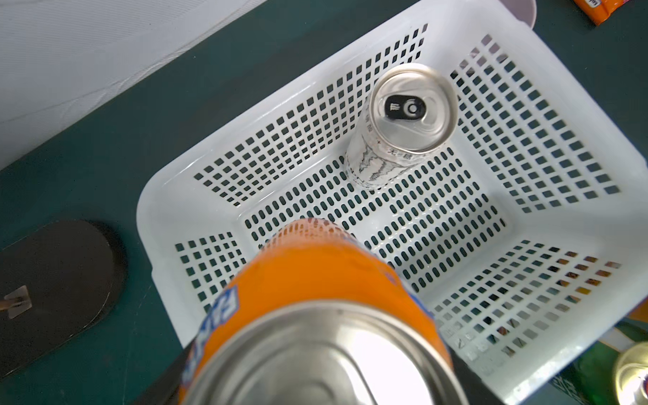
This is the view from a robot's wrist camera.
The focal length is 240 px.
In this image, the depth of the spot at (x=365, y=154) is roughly 16.9 centimeters.
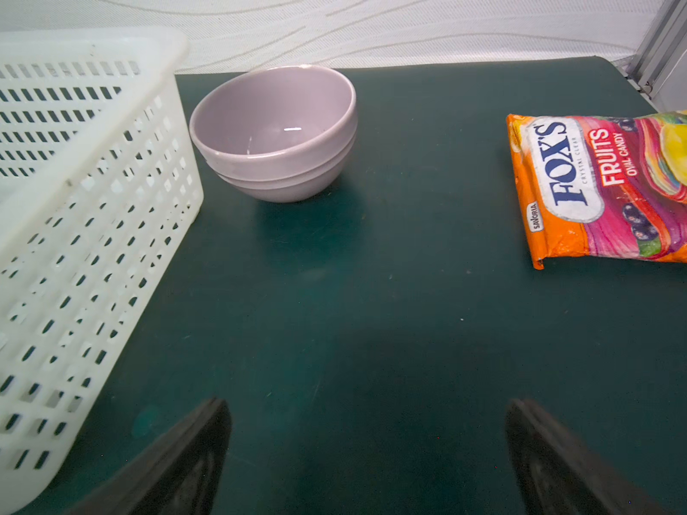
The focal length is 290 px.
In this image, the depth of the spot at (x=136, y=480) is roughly 6.4 centimeters.
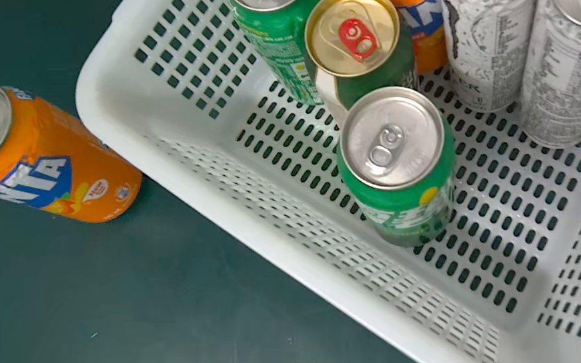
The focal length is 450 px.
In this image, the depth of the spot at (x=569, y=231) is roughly 28.5 centimeters.
